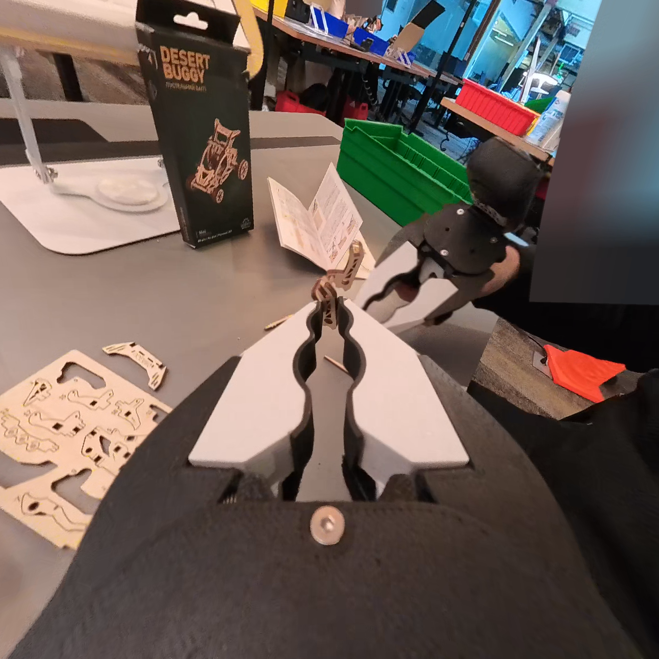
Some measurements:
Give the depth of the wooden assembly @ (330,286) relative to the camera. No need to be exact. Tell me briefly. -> Looks like 14 centimetres.
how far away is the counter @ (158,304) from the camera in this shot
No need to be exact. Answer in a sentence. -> I'd say 28 centimetres.
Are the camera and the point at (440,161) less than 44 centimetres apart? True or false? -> False.
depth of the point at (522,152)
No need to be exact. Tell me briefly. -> About 17 centimetres from the camera.
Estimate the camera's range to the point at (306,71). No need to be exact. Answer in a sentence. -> It's roughly 239 centimetres from the lens.
